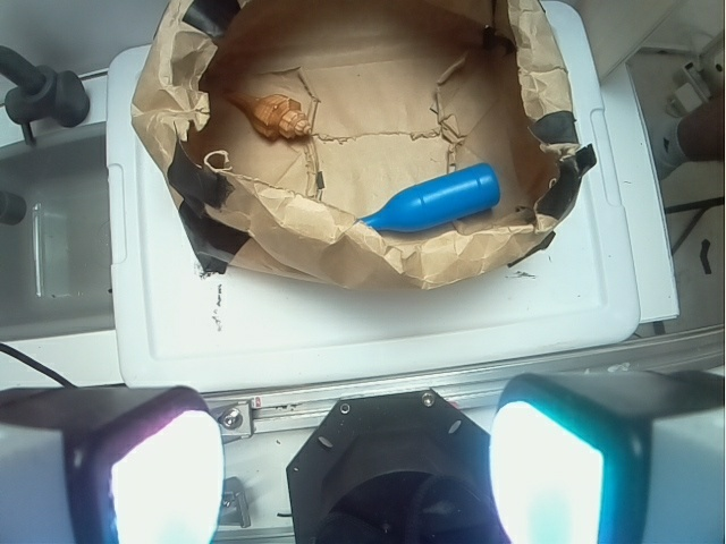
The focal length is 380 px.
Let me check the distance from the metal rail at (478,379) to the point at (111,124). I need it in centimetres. 38.7
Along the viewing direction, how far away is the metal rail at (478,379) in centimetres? 30.1
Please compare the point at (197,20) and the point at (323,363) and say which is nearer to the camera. point at (197,20)
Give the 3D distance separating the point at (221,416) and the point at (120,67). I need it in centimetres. 32.3
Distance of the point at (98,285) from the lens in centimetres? 32.9
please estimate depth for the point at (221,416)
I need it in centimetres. 30.0
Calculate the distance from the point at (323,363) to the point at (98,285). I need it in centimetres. 21.8
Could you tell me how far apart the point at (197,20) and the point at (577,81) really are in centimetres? 31.0
